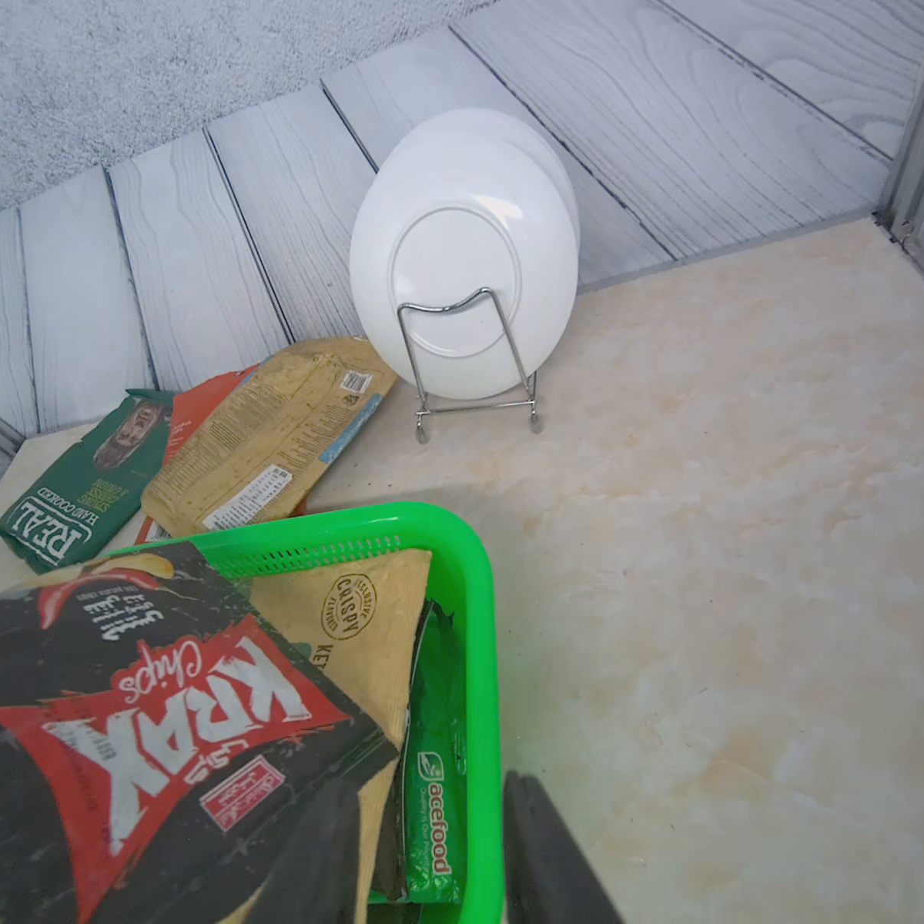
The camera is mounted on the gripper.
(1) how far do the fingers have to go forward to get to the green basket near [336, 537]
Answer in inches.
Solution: Approximately 10.0 in.
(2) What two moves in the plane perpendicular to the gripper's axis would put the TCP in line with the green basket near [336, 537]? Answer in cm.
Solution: Move the gripper 7.1 cm to the left and 10.4 cm down.
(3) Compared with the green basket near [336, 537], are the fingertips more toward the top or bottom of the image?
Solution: The fingertips are closer to the bottom edge than the green basket near [336, 537].
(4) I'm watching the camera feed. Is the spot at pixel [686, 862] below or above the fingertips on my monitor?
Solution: In the 2D image, the spot at pixel [686, 862] is below the fingertips.
